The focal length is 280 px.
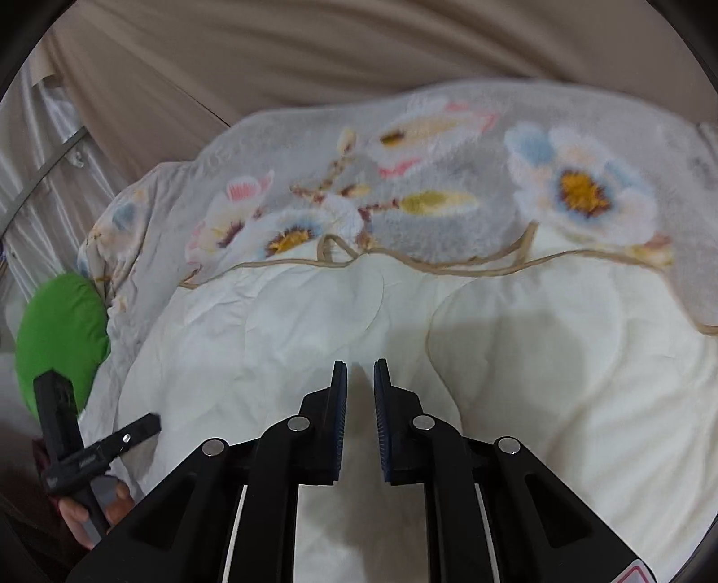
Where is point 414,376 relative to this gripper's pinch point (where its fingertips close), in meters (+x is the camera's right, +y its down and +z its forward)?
(0.027, 0.002, 0.007)

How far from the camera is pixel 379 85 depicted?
34.5 cm

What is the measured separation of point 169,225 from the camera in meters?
0.49

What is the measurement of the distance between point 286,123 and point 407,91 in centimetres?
21.7

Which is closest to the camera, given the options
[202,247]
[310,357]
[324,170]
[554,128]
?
[310,357]

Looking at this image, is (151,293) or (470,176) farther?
(151,293)

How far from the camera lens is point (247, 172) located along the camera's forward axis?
1.355 feet

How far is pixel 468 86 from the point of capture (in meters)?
0.28

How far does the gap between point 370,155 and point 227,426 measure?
304 mm

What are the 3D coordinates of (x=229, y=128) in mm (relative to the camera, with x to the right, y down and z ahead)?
(-276, -364, 456)

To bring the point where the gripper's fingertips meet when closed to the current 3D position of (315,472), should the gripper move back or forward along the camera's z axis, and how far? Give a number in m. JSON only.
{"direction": "back", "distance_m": 0.063}

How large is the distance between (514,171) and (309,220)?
8.96 inches

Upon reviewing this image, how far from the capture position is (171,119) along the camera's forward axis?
0.43 meters

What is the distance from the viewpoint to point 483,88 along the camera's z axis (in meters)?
0.27

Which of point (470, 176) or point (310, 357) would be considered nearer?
point (310, 357)

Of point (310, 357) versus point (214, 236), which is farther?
point (214, 236)

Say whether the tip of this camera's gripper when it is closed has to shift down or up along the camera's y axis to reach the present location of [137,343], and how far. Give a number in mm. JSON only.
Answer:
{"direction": "down", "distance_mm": 36}

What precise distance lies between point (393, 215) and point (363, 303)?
128 mm

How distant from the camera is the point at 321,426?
8.3 centimetres

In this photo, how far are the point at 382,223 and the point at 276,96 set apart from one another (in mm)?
376

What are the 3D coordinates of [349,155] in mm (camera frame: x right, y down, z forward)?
(-14, -191, 329)

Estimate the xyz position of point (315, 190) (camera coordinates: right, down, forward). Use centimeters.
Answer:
(-5.5, -13.7, 32.2)

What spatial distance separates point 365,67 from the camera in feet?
1.03

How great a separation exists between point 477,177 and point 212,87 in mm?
532

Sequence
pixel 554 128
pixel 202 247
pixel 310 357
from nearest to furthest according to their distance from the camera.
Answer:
pixel 310 357
pixel 554 128
pixel 202 247

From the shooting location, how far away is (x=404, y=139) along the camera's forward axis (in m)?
0.28

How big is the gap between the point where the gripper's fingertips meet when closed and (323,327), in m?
0.05
